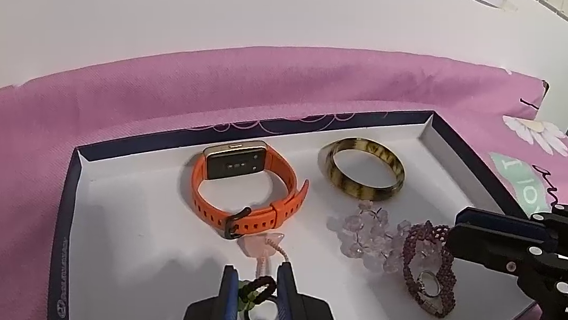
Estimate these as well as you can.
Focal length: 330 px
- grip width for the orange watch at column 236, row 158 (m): 0.068
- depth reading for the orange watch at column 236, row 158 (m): 0.214
